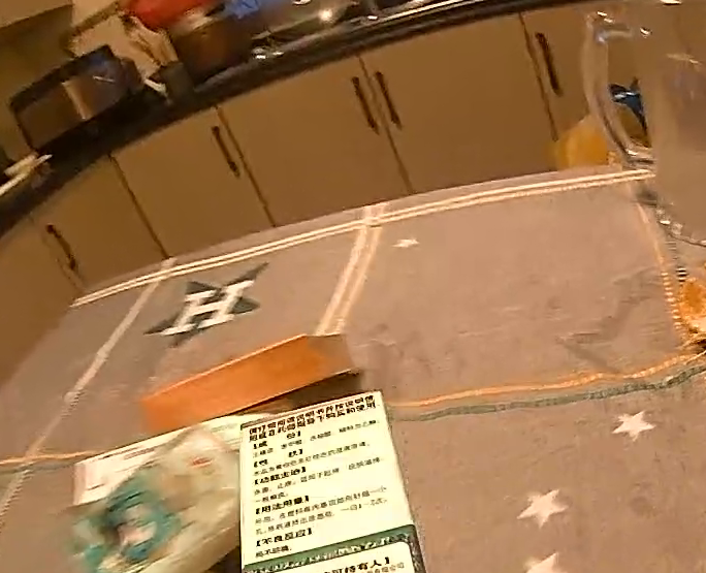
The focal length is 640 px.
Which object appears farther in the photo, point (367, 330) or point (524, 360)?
point (367, 330)

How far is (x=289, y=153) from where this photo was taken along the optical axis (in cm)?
154.7

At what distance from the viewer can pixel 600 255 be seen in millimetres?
365

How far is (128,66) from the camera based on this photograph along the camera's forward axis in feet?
5.576

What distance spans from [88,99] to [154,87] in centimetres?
26.8

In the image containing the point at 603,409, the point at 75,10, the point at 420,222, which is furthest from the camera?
the point at 75,10

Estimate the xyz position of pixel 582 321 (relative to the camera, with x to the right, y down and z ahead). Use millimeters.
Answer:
(119, 14, 315)

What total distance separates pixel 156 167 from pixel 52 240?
36.7 centimetres

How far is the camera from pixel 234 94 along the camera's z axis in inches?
59.04

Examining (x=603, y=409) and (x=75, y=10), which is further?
(x=75, y=10)

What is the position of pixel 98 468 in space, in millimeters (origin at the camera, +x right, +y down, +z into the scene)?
(-121, 81, 273)

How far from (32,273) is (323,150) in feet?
2.407

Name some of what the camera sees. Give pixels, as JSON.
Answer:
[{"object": "glass jug", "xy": [700, 116]}]

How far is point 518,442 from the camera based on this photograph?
0.845 ft

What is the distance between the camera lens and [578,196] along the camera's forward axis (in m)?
0.445

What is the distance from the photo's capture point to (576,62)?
1.281 meters

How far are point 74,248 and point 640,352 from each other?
1432mm

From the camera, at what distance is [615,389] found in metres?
0.265
